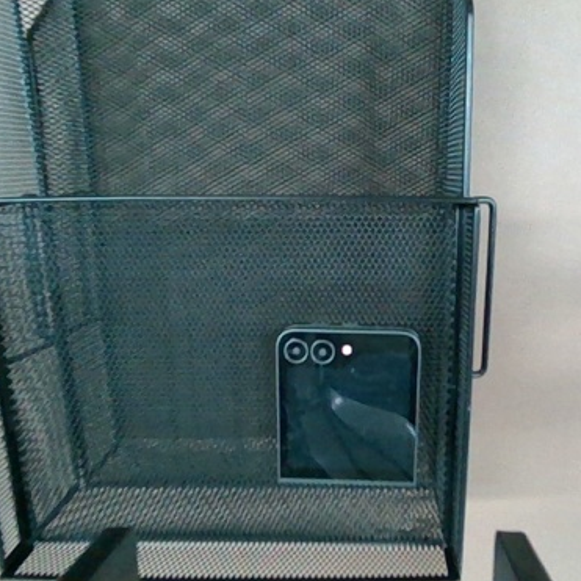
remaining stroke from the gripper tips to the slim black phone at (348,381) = 6in
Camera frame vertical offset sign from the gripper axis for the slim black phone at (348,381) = up
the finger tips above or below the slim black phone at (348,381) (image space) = below
